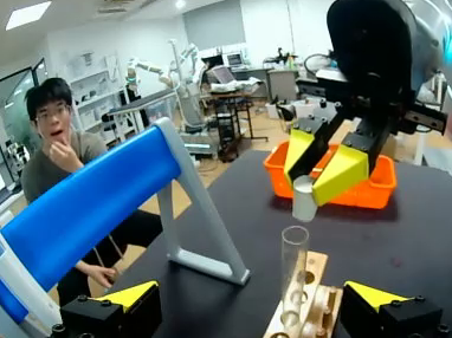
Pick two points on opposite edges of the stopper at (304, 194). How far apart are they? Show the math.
True size ~ 3.4 cm
Edge pixels: (304, 175), (304, 221)
Size in the image = 221 - 175 = 46 px
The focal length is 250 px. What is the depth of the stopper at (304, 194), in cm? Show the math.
Distance = focal length * true size / size in the image = 250 * 3.4 / 46 = 18.5 cm
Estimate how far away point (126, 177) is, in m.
0.245
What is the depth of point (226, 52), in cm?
523.2
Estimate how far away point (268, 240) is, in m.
0.478
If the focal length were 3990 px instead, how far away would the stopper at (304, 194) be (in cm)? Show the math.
Distance = focal length * true size / size in the image = 3990 * 3.4 / 46 = 294.9 cm
